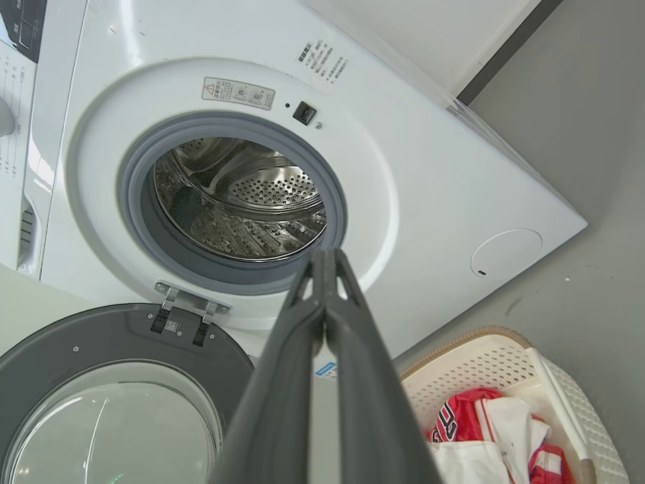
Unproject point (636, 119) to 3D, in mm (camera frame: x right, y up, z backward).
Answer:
(526, 204, -537)

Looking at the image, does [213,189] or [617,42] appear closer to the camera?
[617,42]

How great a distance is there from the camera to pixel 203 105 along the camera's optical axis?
0.397 meters

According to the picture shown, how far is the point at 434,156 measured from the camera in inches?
16.75

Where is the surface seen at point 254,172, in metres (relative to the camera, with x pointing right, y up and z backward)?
(-0.182, 0.187, -0.882)

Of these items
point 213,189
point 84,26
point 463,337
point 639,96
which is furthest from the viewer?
point 213,189

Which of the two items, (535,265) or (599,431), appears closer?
(599,431)

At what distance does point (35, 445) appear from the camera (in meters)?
0.449

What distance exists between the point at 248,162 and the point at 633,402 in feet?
2.793

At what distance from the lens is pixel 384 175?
1.506ft

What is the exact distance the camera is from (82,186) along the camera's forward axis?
46.4cm

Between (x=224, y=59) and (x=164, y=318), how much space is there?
0.438 meters

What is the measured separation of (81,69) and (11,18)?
0.080 metres

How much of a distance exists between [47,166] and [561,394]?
0.676 m

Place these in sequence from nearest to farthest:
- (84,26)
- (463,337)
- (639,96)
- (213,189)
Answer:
(84,26), (463,337), (639,96), (213,189)

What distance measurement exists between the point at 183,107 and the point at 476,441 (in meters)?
0.597

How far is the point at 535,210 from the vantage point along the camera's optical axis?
0.489m

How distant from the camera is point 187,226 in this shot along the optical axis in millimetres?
636

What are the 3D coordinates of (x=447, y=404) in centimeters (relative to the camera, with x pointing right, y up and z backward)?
(20.4, -26.5, -54.2)

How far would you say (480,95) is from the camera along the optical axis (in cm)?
94.7

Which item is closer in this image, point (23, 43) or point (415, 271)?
point (23, 43)

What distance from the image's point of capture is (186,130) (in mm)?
412

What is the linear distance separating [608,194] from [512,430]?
40.3 centimetres
